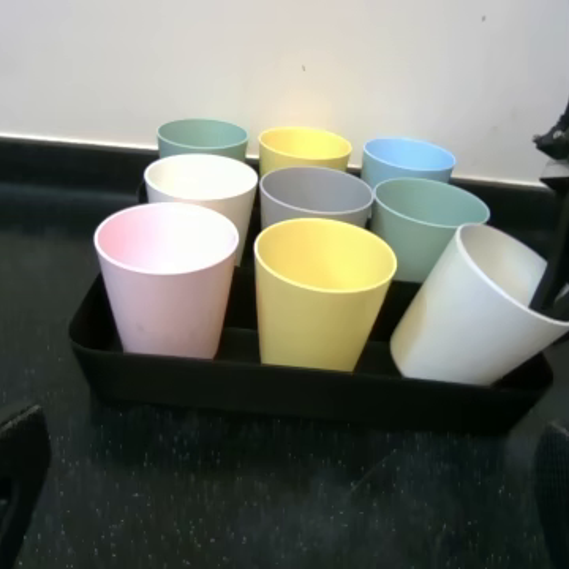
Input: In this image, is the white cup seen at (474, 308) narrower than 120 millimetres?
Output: yes
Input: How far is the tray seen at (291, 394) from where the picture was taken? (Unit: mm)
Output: Approximately 277 millimetres.
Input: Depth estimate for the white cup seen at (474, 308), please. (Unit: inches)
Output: The camera is 9.7 inches from the white cup seen at (474, 308).
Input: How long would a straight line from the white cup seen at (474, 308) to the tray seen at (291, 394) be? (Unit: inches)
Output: approx 4.1 inches
